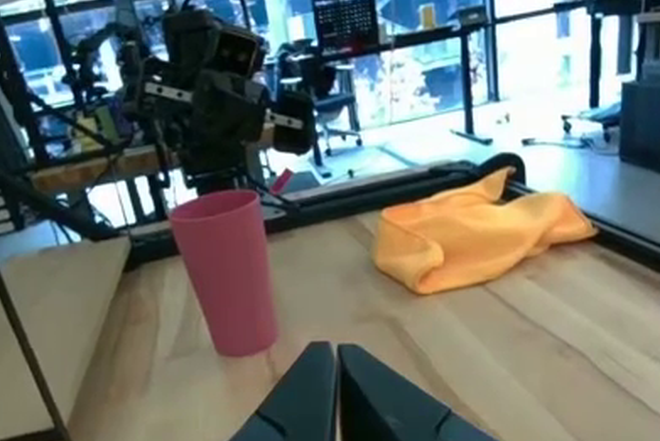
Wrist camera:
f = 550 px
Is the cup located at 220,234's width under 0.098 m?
Yes.
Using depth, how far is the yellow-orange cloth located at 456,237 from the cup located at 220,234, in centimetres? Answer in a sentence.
From the yellow-orange cloth located at 456,237 to the cup located at 220,234 it is 26.3 cm.
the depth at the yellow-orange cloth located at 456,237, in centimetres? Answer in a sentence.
From the viewpoint of this photo, the yellow-orange cloth located at 456,237 is 56.5 cm away.
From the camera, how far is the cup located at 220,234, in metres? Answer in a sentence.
The z-distance from the camera to the cup located at 220,234 is 0.430 m.
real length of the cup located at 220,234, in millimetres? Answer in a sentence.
The estimate for the length of the cup located at 220,234 is 147 mm.
